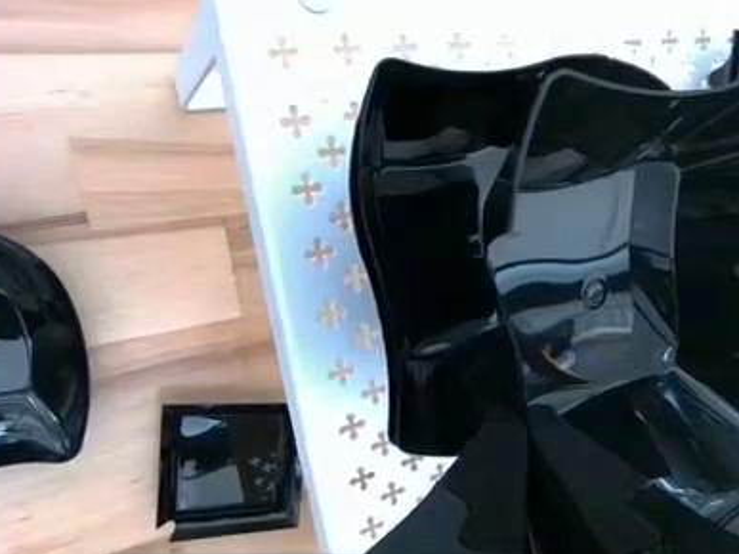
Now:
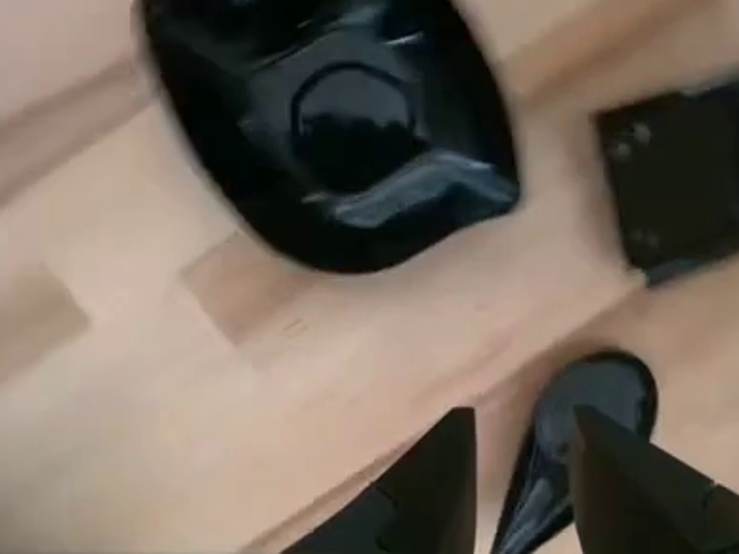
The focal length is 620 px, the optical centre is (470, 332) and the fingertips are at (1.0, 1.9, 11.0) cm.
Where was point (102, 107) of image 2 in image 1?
out of view
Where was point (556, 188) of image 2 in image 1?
[117, 447]
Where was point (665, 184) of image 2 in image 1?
[205, 466]
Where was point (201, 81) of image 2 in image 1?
out of view
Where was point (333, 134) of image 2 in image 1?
out of view
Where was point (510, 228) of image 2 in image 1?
[68, 466]
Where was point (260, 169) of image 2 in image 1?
out of view
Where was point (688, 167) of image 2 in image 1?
[227, 458]
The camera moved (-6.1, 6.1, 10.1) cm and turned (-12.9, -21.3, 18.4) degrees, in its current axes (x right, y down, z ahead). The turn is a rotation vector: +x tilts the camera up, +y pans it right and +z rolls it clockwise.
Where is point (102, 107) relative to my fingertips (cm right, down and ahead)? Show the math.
Match in image 1: out of view, so can't triangulate
Estimated depth ≈ 17.5 cm
Right of the camera = (x - centre x) × depth / focal length = (102 - 470) × 17.5 / 620 = -10.4 cm
Down from the camera = (y - centre y) × depth / focal length = (107 - 332) × 17.5 / 620 = -6.4 cm
From the fingertips = (right, down, depth) - fingertips = (-10.4, -6.4, 17.5) - (1.0, 1.9, 11.0) = (-11.4, -8.3, 6.5) cm
Is that point where the fingertips would close? no
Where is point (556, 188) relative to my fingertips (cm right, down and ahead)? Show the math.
Match in image 1: (117, 447)
Lens distortion: small
Without the rotation = (117, 447) rotated by (12.9, 21.3, -18.4) degrees = (406, 359)
Disparity in y = 359 - 188 = 171 px
Pixels from centre = 359 - 332 = 27 px
Depth = (focal length × move down - pixels from centre × move ahead) / disparity = (620 × 6.1 - 27 × 10.1) / 171 = (3782 - 272.7) / 171 = 3509.3 / 171 = 20.5 cm
Right of the camera = (x - centre x) × depth / focal length = (556 - 470) × 20.5 / 620 = 2.8 cm
Down from the camera = (y - centre y) × depth / focal length = (188 - 332) × 20.5 / 620 = -4.8 cm
From the fingertips = (right, down, depth) - fingertips = (2.8, -4.8, 20.5) - (1.0, 1.9, 11.0) = (1.8, -6.7, 9.5) cm
Is that point where the fingertips would close? no
